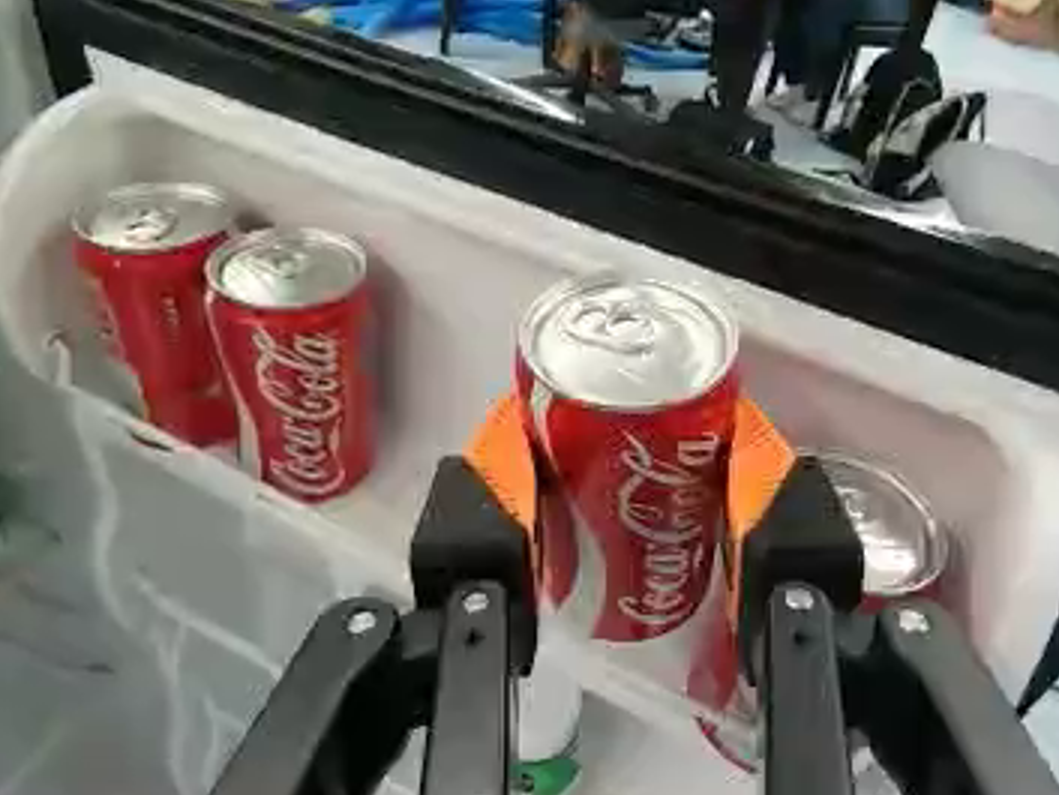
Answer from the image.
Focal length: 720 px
Tell me the distance from the viewpoint to the red can at (x=289, y=307).
=> About 24.2 cm.
